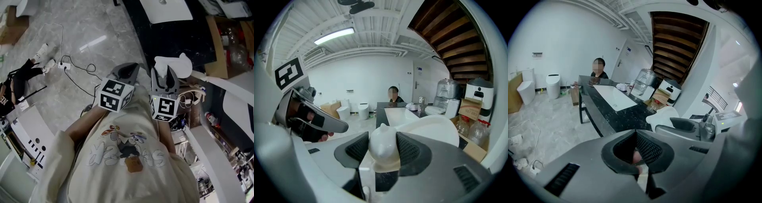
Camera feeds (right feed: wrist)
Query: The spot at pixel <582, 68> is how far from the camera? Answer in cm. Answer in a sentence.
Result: The z-distance from the camera to the spot at pixel <582, 68> is 139.9 cm.
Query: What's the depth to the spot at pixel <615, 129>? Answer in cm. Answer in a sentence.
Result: The depth of the spot at pixel <615, 129> is 24.4 cm.
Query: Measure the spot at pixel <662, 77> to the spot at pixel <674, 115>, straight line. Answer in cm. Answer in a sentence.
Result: distance from the spot at pixel <662, 77> to the spot at pixel <674, 115> is roughly 257.1 cm
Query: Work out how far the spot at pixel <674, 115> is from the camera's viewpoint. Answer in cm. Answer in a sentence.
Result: Along the camera's viewing axis, the spot at pixel <674, 115> is 21.3 cm out.
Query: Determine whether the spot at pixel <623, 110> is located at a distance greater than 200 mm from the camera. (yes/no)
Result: yes
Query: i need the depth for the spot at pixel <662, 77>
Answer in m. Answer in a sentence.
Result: From where the picture was taken, the spot at pixel <662, 77> is about 2.328 m away.
